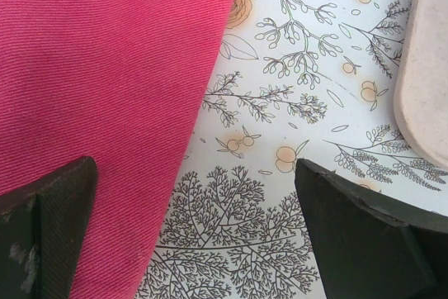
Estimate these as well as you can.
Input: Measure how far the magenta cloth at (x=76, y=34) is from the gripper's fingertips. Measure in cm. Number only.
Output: 8.5
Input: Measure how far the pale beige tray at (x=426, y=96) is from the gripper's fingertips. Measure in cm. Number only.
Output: 15.2
